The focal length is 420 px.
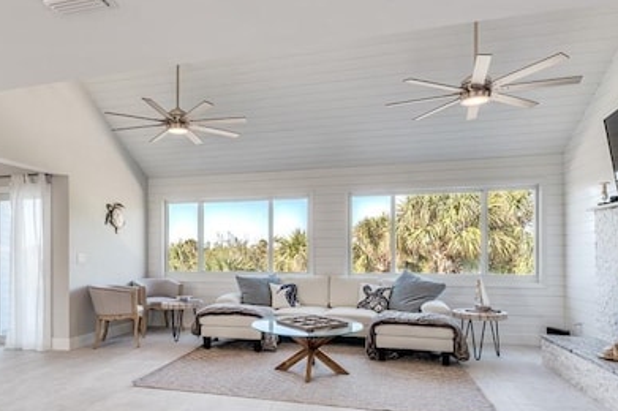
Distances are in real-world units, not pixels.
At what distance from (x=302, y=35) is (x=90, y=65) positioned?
1466mm

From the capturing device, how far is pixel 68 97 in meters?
5.13

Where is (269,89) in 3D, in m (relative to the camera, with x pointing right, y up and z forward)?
(-0.53, 1.40, 5.42)

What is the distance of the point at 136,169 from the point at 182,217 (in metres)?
1.06

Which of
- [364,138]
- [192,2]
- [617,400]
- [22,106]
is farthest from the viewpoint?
[364,138]

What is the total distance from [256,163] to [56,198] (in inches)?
114

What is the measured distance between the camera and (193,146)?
6.30 m

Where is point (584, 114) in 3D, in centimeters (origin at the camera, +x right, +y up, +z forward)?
(317, 101, 560)

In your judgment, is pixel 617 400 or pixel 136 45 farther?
pixel 617 400

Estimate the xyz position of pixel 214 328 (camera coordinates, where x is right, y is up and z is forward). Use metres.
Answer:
(-1.23, -1.57, 5.14)

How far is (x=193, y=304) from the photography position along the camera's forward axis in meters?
5.86

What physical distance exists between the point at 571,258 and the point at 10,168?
7228 mm

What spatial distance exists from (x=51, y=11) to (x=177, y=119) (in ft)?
7.14

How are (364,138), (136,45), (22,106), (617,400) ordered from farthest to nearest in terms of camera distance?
1. (364,138)
2. (22,106)
3. (617,400)
4. (136,45)

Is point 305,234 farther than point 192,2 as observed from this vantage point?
Yes

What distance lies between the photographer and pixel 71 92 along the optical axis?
519 cm

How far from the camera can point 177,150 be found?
637cm

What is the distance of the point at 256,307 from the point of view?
215 inches

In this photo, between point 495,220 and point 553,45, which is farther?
point 495,220

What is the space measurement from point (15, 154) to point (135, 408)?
3092 mm

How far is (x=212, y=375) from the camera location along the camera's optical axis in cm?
388

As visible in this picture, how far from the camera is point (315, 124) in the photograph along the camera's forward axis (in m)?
5.89

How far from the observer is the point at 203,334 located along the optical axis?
514cm
